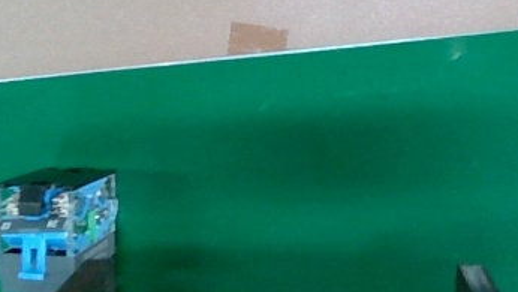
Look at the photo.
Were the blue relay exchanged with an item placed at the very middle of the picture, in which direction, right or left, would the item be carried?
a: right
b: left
b
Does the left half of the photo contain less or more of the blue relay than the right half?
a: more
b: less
a
